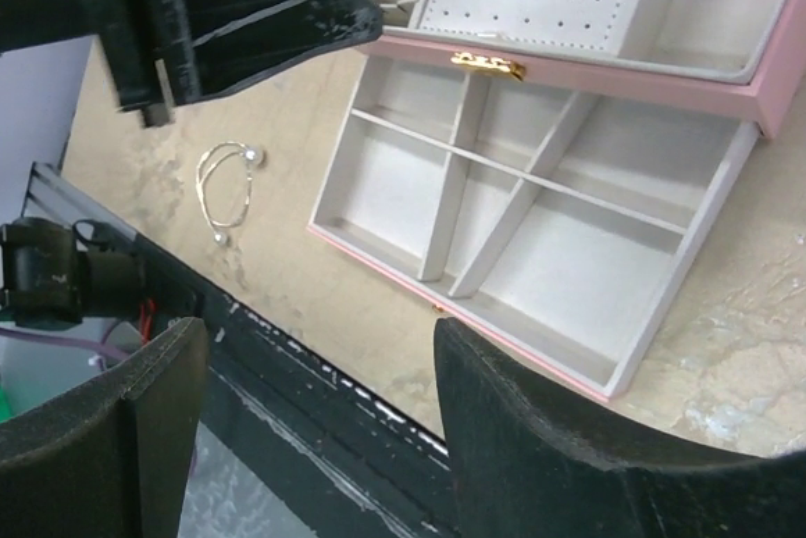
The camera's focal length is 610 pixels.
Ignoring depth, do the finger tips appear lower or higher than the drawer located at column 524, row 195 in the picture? lower
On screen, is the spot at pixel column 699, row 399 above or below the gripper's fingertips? below
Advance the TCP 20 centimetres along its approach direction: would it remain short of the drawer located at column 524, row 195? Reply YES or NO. NO
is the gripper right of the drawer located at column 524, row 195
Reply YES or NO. NO
